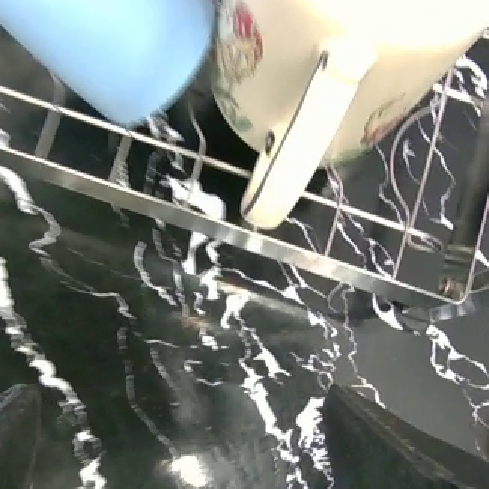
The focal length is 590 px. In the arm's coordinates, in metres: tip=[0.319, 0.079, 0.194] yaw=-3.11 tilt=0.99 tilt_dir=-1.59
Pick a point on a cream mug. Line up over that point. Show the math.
Cream mug: at (333, 45)
Spot straight below the gripper: (161, 398)
Offset right in the picture ≈ 0.055 m
Offset up in the picture ≈ 0.118 m
Picture right, in the arm's axes = (cos(yaw), sin(yaw)) = (cos(-3.11), sin(-3.11)) = (-1.000, -0.032)
Picture up, in the arm's axes = (-sin(yaw), cos(yaw)) = (0.032, -1.000)
Move = offset right × picture right + offset up × picture up = 0.055 × (-1.000, -0.032) + 0.118 × (0.032, -1.000) = (-0.051, -0.120) m
New position = tip + move = (0.319, 0.079) + (-0.051, -0.120) = (0.268, -0.041) m
Length of the move = √((-0.051)² + (-0.120)²) = 0.130 m
Lined up already (within 0.02 m)? 0.130 ≥ 0.02, so no
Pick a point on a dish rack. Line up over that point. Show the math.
Dish rack: at (449, 288)
Spot straight below the gripper: (161, 398)
Offset right in the picture ≈ 0.142 m
Offset up in the picture ≈ 0.053 m
Picture right, in the arm's axes = (cos(yaw), sin(yaw)) = (cos(-3.11), sin(-3.11)) = (-1.000, -0.032)
Picture up, in the arm's axes = (-sin(yaw), cos(yaw)) = (0.032, -1.000)
Move = offset right × picture right + offset up × picture up = 0.142 × (-1.000, -0.032) + 0.053 × (0.032, -1.000) = (-0.140, -0.058) m
New position = tip + move = (0.319, 0.079) + (-0.140, -0.058) = (0.179, 0.021) m
Length of the move = √((-0.140)² + (-0.058)²) = 0.152 m
Lined up already (within 0.02 m)? 0.152 ≥ 0.02, so no
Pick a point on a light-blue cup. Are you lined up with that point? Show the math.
Light-blue cup: at (118, 24)
Spot straight below the gripper: (161, 398)
Offset right in the picture ≈ -0.021 m
Offset up in the picture ≈ 0.161 m
Picture right, in the arm's axes = (cos(yaw), sin(yaw)) = (cos(-3.11), sin(-3.11)) = (-1.000, -0.032)
Picture up, in the arm's axes = (-sin(yaw), cos(yaw)) = (0.032, -1.000)
Move = offset right × picture right + offset up × picture up = -0.021 × (-1.000, -0.032) + 0.161 × (0.032, -1.000) = (0.026, -0.160) m
New position = tip + move = (0.319, 0.079) + (0.026, -0.160) = (0.345, -0.081) m
Length of the move = √(0.026² + (-0.160)²) = 0.162 m
Lined up (within 0.02 m)? 0.162 ≥ 0.02, so no
